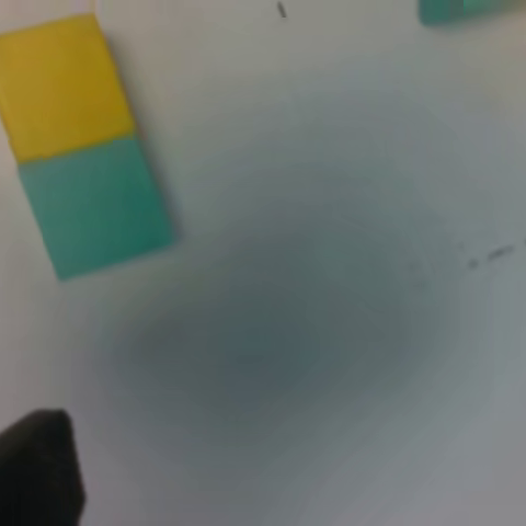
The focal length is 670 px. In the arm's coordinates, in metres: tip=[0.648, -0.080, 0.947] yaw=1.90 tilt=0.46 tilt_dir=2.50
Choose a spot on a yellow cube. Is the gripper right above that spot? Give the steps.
Yellow cube: pixel (52, 76)
Spot straight below the gripper: (152, 275)
Error right in the image ≈ -0.037 m
Error up in the image ≈ 0.076 m
Image right, in the arm's axes = (cos(yaw), sin(yaw)) = (cos(1.90), sin(1.90)) = (-0.323, 0.946)
Image up, in the arm's axes = (-sin(yaw), cos(yaw)) = (-0.946, -0.323)
Move = error right × image right + error up × image up = -0.037 × (-0.323, 0.946) + 0.076 × (-0.946, -0.323) = (-0.060, -0.060) m
Goal = tip + move = (0.648, -0.080) + (-0.060, -0.060) = (0.588, -0.140) m
Length of the move = √((-0.060)² + (-0.060)²) = 0.085 m
Lined up (within 0.02 m)? 0.085 ≥ 0.02, so no
